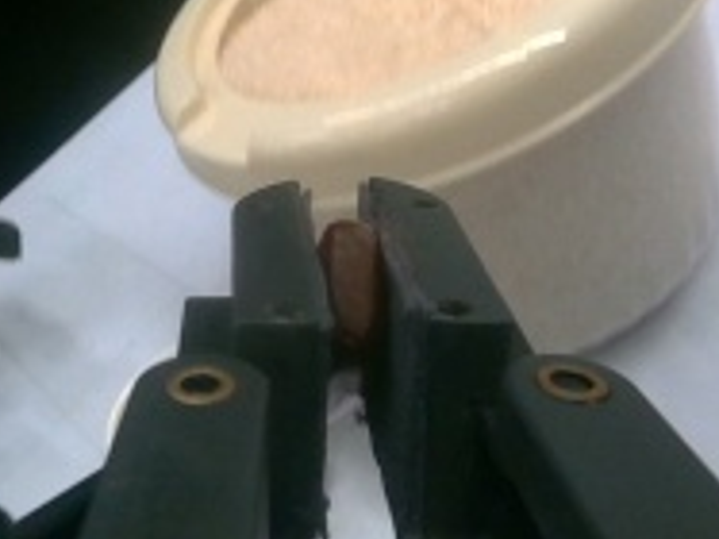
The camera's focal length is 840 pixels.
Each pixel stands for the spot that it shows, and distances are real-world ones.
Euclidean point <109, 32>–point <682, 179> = 47.8 inches
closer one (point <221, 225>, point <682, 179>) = Point <682, 179>
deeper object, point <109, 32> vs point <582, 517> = Point <109, 32>
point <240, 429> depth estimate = 2.6 inches
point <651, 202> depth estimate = 11.0 inches
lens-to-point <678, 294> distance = 13.3 inches
